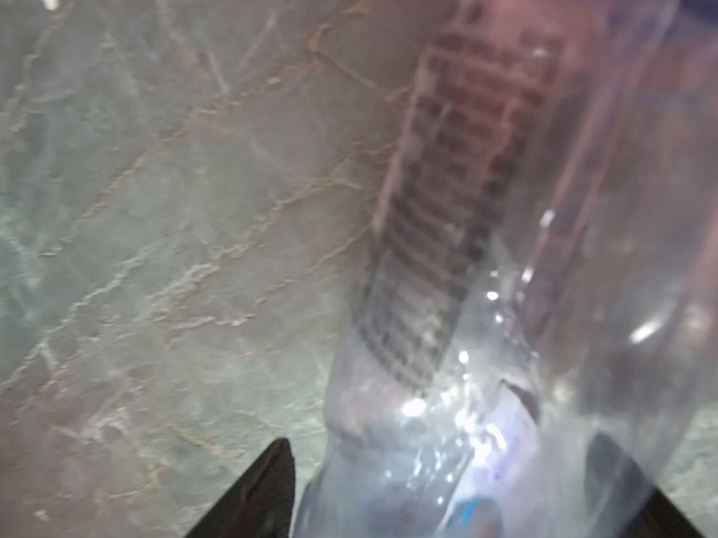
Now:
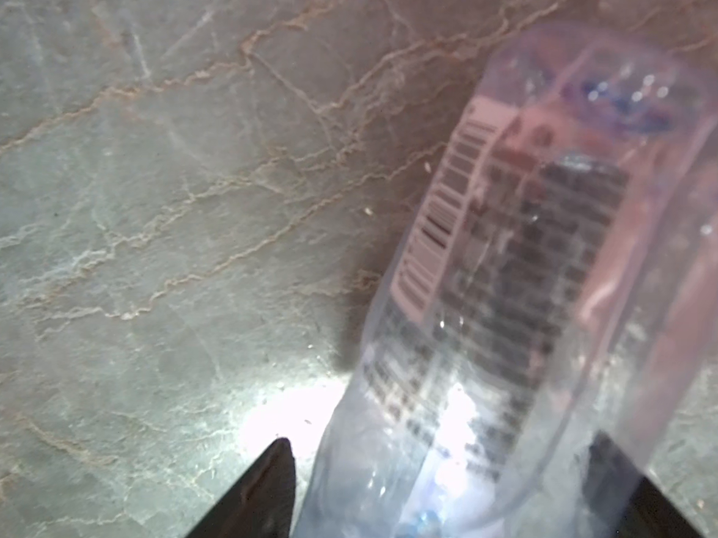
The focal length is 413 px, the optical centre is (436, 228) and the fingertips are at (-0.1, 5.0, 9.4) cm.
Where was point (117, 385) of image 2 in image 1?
[235, 386]
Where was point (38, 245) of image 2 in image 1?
[156, 264]
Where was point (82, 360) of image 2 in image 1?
[204, 365]
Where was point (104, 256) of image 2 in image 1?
[210, 268]
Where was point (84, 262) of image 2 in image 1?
[194, 276]
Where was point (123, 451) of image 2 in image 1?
[248, 446]
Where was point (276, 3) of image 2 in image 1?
out of view
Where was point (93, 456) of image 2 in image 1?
[223, 450]
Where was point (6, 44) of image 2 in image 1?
[107, 83]
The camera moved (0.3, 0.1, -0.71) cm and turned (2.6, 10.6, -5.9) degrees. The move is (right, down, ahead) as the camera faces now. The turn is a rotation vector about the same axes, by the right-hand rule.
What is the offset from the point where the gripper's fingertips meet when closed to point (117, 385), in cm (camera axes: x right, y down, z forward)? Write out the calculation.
Match in image 1: (235, 386)
Lens distortion: small
Corrected for the turn = (235, 386) rotated by (-2.6, -10.6, 5.9) degrees = (105, 400)
Disparity in y = 400 - 385 = 15 px
Pixels from centre = 400 - 228 = 172 px
Depth = (focal length · move down - pixels from centre · move ahead) / disparity = (413 · 0.1 - 172 · (-0.71)) / 15 = (41.3 - (-122.12)) / 15 = 163.42 / 15 = 10.9 cm
Right of the camera ≈ -8.4 cm
Down from the camera ≈ 3.9 cm
Offset = (right, down, depth) - fingertips = (-8.4, 3.9, 10.9) - (-0.1, 5.0, 9.4) = (-8.3, -1.1, 1.5) cm
Would the fingertips close on that exact spot? no
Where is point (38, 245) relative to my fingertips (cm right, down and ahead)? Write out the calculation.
Match in image 1: (156, 264)
Lens distortion: small
Corrected for the turn = (156, 264) rotated by (-2.6, -10.6, 5.9) degrees = (22, 252)
Disparity in x = 22 - 38 = -16 px
Pixels from centre = 22 - 436 = -414 px
Depth = (focal length · move right - pixels from centre · move ahead) / disparity = (413 · 0.3 - (-414) · (-0.71)) / (-16) = (123.9 - 293.94) / (-16) = -170.04 / (-16) = 10.6 cm
Right of the camera = (x - centre x) · depth / focal length = (38 - 436) · 10.6 / 413 = -10.2 cm
Down from the camera = (y - centre y) · depth / focal length = (245 - 228) · 10.6 / 413 = 0.4 cm
Offset = (right, down, depth) - fingertips = (-10.2, 0.4, 10.6) - (-0.1, 5.0, 9.4) = (-10.1, -4.6, 1.2) cm
Would the fingertips close on that exact spot? no
